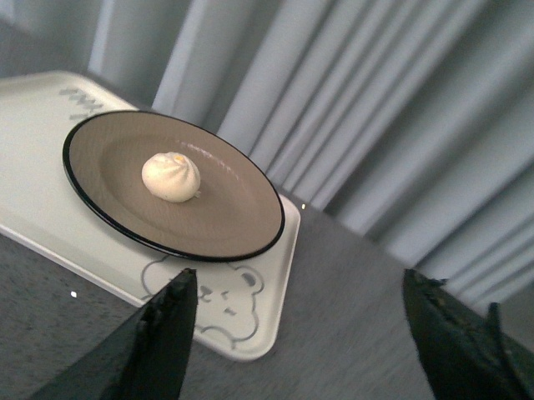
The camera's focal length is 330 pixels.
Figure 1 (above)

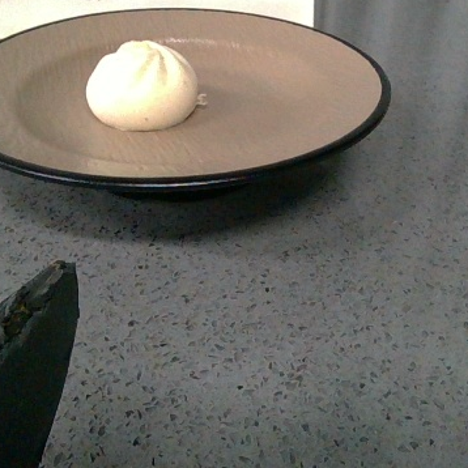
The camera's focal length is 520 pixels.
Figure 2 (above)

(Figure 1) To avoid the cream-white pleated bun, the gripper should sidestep right.
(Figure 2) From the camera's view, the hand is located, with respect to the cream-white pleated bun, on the right.
